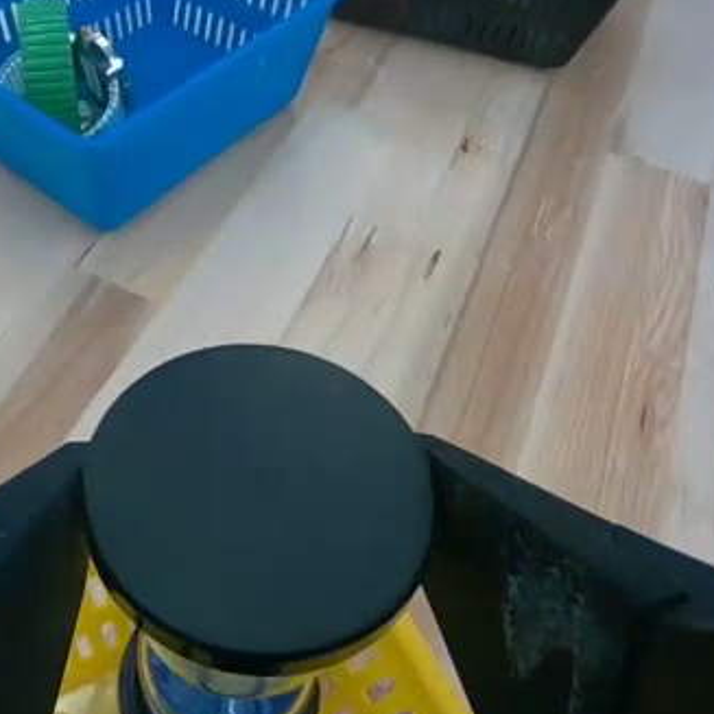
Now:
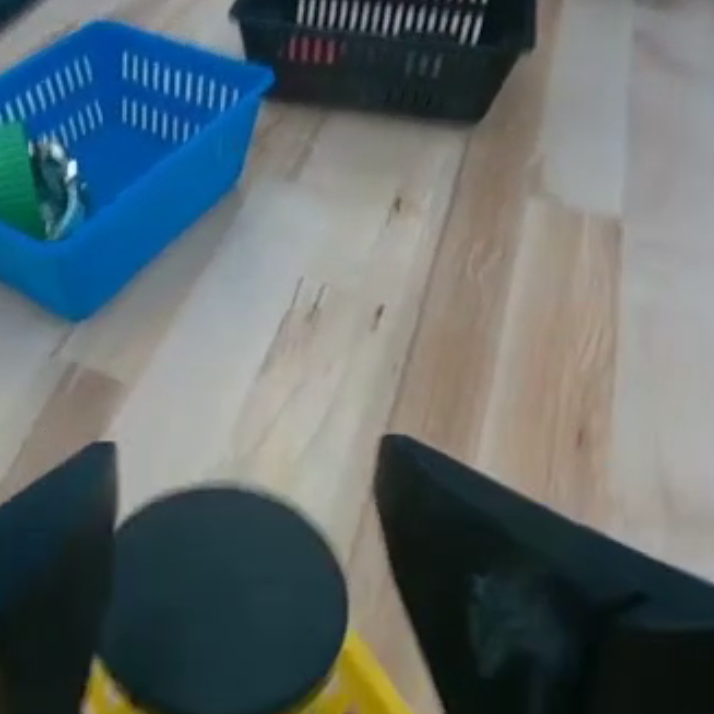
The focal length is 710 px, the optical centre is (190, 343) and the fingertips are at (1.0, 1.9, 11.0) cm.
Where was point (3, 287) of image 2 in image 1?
[27, 186]
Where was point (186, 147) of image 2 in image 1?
[242, 52]
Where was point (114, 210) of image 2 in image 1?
[157, 112]
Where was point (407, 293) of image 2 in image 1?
[467, 241]
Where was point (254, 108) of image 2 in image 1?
[322, 17]
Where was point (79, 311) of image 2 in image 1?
[108, 221]
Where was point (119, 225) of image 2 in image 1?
[160, 129]
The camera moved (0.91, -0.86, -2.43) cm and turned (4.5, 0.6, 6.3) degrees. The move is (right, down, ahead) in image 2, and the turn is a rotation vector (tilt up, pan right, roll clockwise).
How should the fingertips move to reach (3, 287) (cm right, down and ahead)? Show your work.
Match in image 1: (27, 186)
Lens distortion: small
With the camera's turn undone = (27, 186) rotated by (-4.5, -0.6, -6.3) degrees = (8, 262)
Parallax in y = 262 - 287 = -25 px
Pixels from centre = 262 - 343 = -81 px
Depth = (focal length · move down - pixels from centre · move ahead) / parallax = (710 · (-0.86) - (-81) · (-2.43)) / (-25) = (-610.6 - 196.83) / (-25) = -807.43 / (-25) = 32.3 cm
Right of the camera = (x - centre x) · depth / focal length = (3 - 190) · 32.3 / 710 = -8.5 cm
Down from the camera = (y - centre y) · depth / focal length = (287 - 343) · 32.3 / 710 = -2.5 cm
From the fingertips = (right, down, depth) - fingertips = (-8.5, -2.5, 32.3) - (1.0, 1.9, 11.0) = (-9.5, -4.4, 21.3) cm
Is that point where the fingertips would close? no
